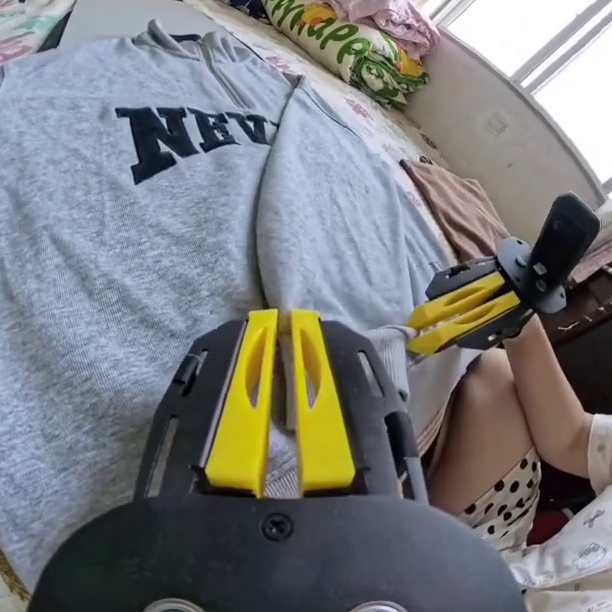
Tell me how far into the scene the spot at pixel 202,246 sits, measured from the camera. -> 21.7 centimeters
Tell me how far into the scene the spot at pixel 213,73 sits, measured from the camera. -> 37.6 centimeters
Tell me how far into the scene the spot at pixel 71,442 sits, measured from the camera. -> 11.4 centimeters
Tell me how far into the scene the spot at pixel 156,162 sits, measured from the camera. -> 22.9 centimeters
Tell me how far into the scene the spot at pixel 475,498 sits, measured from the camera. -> 33.0 centimeters
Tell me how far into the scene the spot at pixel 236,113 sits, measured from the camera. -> 33.5 centimeters
